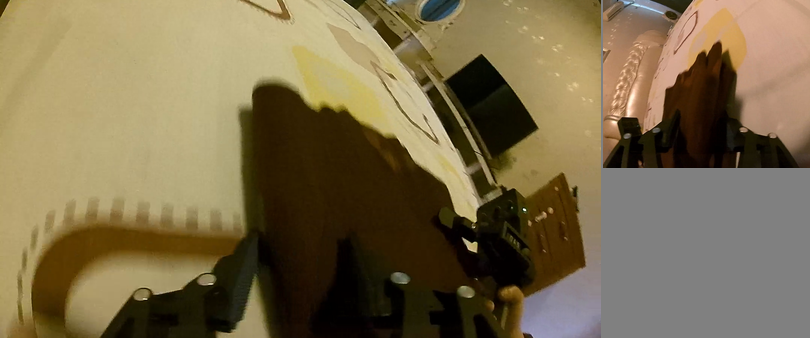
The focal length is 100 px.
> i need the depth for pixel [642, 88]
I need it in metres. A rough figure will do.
1.1 m, roughly.
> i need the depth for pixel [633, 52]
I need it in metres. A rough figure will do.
1.3 m, roughly.
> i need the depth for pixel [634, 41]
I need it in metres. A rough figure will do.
1.4 m, roughly.
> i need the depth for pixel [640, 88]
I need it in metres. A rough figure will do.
1.1 m, roughly.
